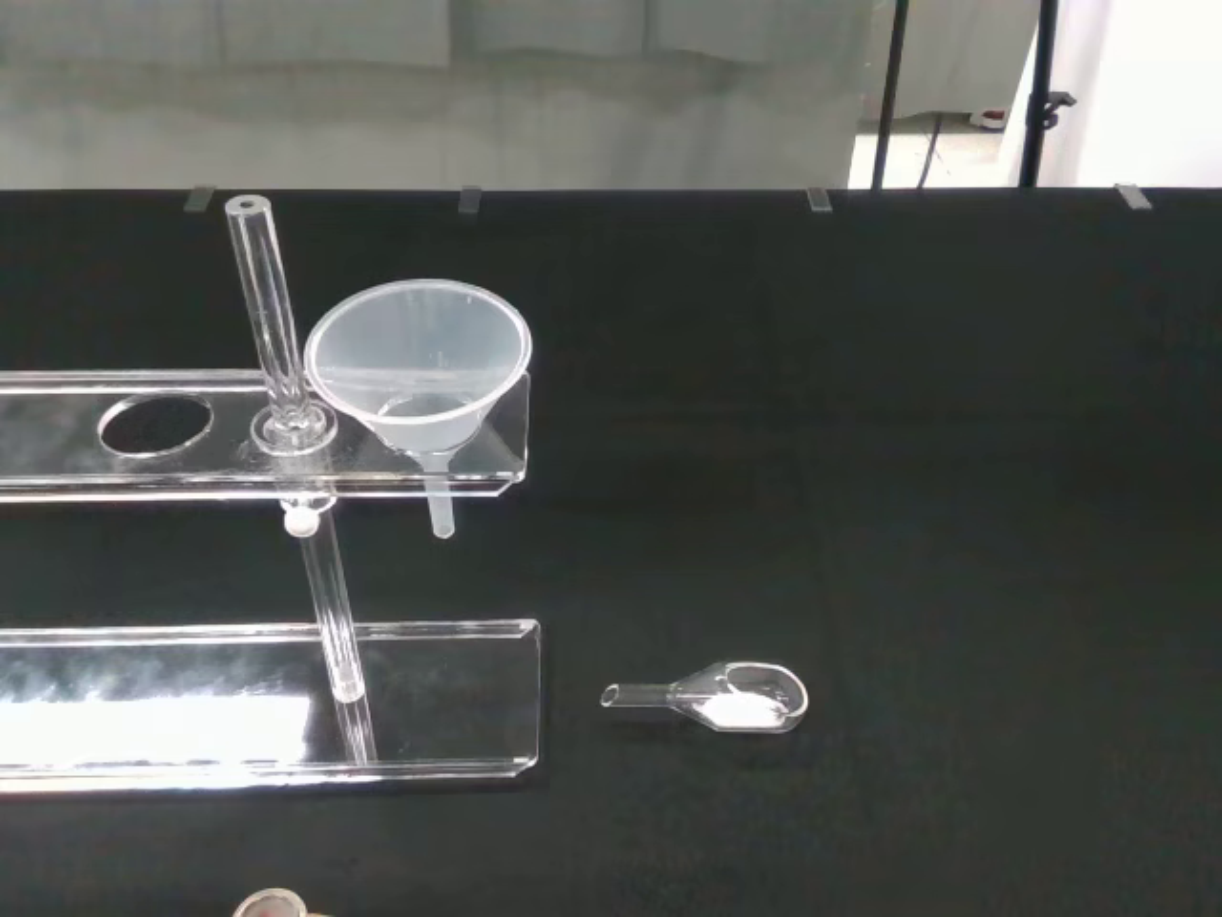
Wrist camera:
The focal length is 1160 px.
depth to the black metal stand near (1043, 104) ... 131.8 cm
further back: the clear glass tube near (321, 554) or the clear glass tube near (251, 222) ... The clear glass tube near (321, 554)
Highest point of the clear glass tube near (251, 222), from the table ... 28.1 cm
